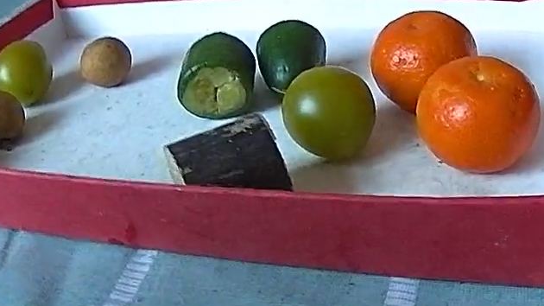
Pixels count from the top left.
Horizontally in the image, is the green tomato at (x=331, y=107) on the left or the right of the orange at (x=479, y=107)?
Left
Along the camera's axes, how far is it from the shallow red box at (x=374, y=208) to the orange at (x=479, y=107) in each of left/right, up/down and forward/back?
Right by 0.038 metres / up by 0.032 metres / forward by 0.041 metres
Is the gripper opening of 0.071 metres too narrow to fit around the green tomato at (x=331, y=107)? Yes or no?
No
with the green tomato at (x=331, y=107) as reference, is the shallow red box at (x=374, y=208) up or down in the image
Down
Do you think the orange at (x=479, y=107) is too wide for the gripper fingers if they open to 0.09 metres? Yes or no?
No
